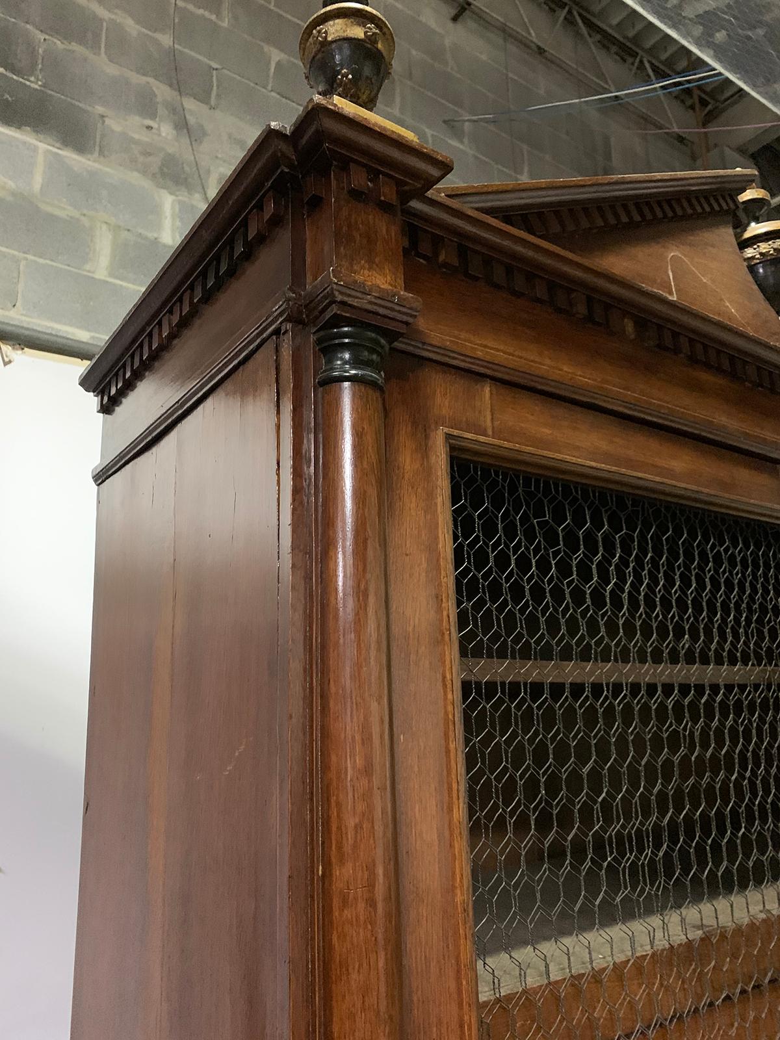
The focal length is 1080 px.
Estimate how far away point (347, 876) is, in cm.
100.9
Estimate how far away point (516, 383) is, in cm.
127.7
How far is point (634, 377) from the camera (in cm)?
141.2
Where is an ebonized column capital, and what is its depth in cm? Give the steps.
Pixel: (351, 356)
Opposite edges: (317, 348), (384, 362)
Size in the image = sqrt((384 - 317)^2 + (362 - 348)^2) = 68 px
Real size: about 7.0 cm
Distance = focal length * real size / size in the image = 1080 * 7.0 / 68 = 111.2 cm
